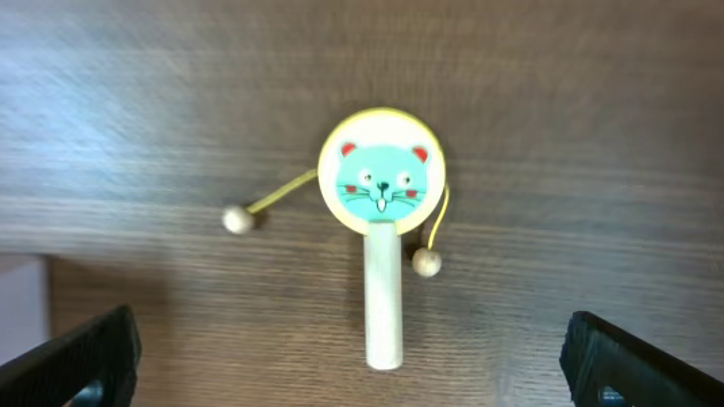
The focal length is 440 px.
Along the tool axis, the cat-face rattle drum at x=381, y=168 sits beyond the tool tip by 88 mm.
